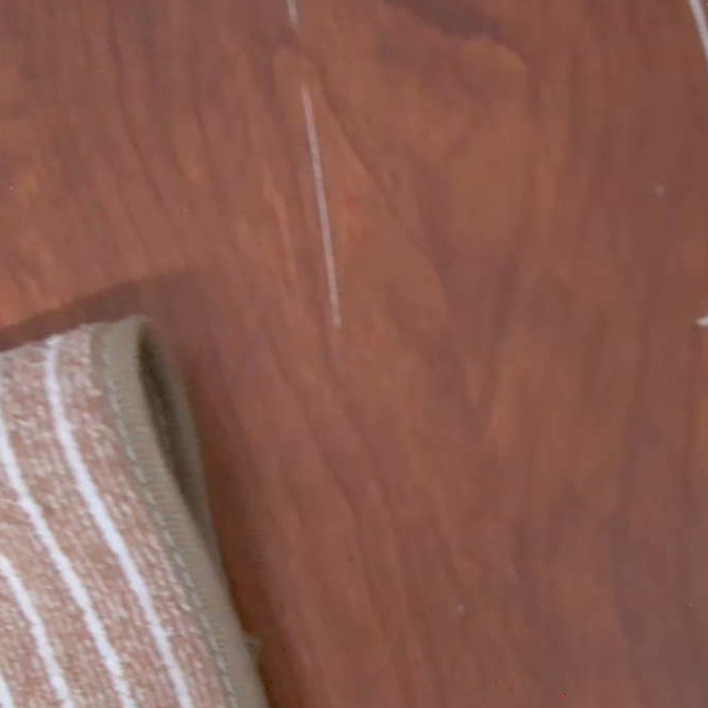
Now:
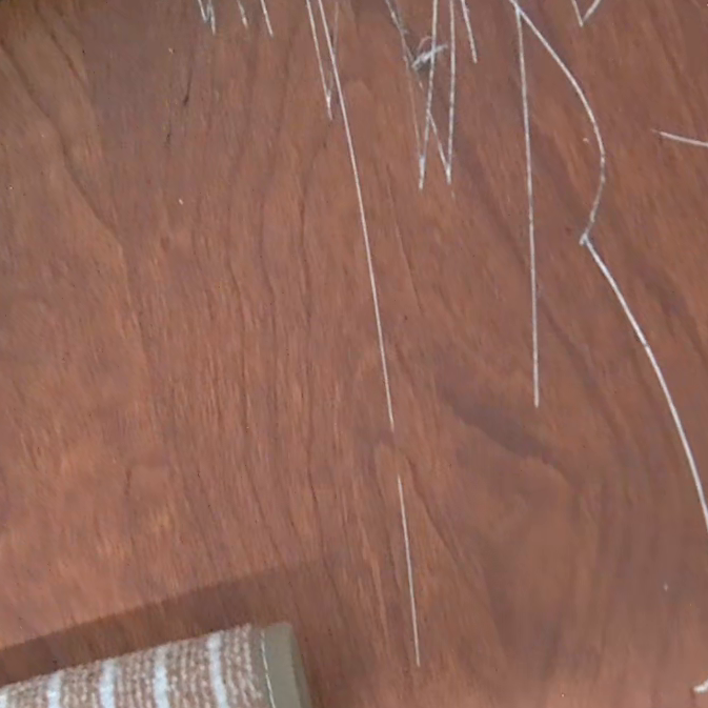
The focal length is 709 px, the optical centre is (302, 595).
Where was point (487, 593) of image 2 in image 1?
[421, 226]
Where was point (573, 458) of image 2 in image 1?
[532, 29]
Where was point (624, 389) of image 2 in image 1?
out of view
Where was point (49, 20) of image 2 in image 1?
out of view
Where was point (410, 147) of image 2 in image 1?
out of view
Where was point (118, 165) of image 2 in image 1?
out of view
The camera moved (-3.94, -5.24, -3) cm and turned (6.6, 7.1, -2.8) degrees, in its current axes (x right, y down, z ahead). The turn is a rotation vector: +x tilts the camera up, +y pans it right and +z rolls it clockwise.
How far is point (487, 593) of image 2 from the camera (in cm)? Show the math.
Match in image 1: (421, 226)
Lens distortion: small, but non-square pixels can throw off triangulation
Depth by eye ≈ 18.5 cm
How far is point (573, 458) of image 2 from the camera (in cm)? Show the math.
Match in image 1: (532, 29)
Lens distortion: small, but non-square pixels can throw off triangulation
Depth by eye ≈ 18.7 cm
